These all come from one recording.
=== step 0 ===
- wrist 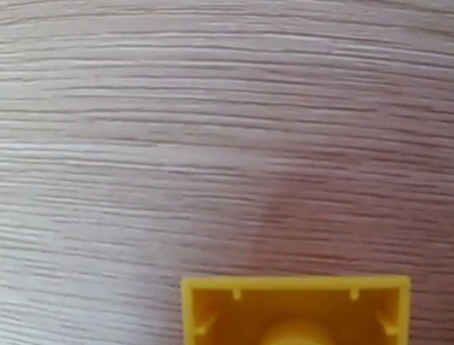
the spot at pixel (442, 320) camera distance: 8.5 cm
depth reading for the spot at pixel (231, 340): 7.6 cm
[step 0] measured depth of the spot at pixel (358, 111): 8.9 cm
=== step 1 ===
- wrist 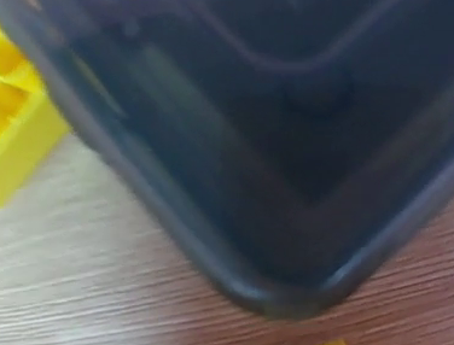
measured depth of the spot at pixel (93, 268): 11.5 cm
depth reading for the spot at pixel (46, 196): 11.8 cm
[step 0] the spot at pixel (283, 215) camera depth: 9.0 cm
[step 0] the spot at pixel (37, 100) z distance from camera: 9.9 cm
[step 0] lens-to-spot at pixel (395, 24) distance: 8.8 cm
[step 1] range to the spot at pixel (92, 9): 5.4 cm
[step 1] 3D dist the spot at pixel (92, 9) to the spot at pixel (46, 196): 7.4 cm
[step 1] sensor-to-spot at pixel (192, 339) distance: 10.9 cm
